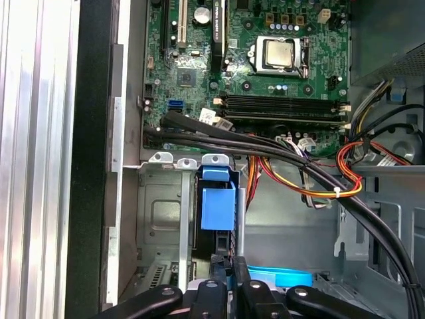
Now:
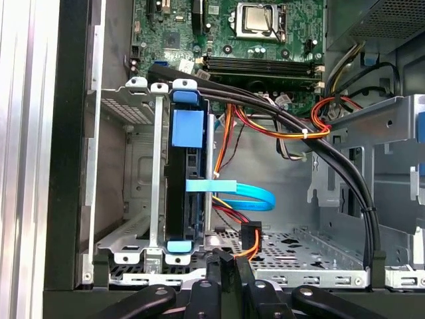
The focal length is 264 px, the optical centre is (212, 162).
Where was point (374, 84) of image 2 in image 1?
[401, 120]
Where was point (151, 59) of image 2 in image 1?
[165, 97]
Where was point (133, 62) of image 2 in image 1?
[147, 102]
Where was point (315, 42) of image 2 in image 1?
[340, 78]
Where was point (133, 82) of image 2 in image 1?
[157, 157]
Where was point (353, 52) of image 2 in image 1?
[381, 90]
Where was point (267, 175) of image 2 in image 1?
[288, 218]
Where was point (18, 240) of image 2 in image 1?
[25, 290]
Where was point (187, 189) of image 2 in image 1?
hidden
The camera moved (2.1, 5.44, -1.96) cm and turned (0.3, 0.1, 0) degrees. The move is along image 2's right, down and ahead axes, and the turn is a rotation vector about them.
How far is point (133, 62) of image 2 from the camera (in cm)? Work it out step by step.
Same point in image 1: (147, 102)
Lens distortion: small
Corrected for the turn = (147, 102) rotated by (-0.3, -0.1, 0) degrees = (147, 103)
Parallax in y = 103 - 62 = 41 px
Pixels from centre = 103 - 162 = -59 px
Depth = (focal length * move down - pixels from centre * move ahead) / parallax = (264 * 5.44 - (-59) * (-1.96)) / 41 = (1436.16 - 115.64) / 41 = 1320.52 / 41 = 32.2 cm
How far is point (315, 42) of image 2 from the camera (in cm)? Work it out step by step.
Same point in image 1: (340, 78)
Lens distortion: small
Corrected for the turn = (340, 78) rotated by (-0.3, -0.1, 0) degrees = (339, 80)
Parallax in y = 80 - 42 = 38 px
Pixels from centre = 80 - 162 = -82 px
Depth = (focal length * move down - pixels from centre * move ahead) / parallax = (264 * 5.44 - (-82) * (-1.96)) / 38 = (1436.16 - 160.72) / 38 = 1275.44 / 38 = 33.6 cm
